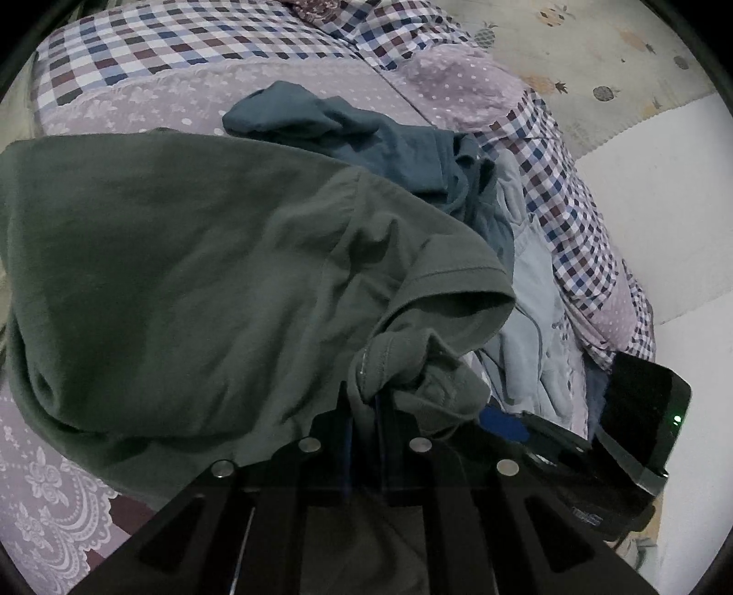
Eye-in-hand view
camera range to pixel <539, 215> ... 571 mm
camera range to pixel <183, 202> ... 103 mm
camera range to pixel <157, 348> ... 94 mm
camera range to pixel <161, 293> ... 99 mm
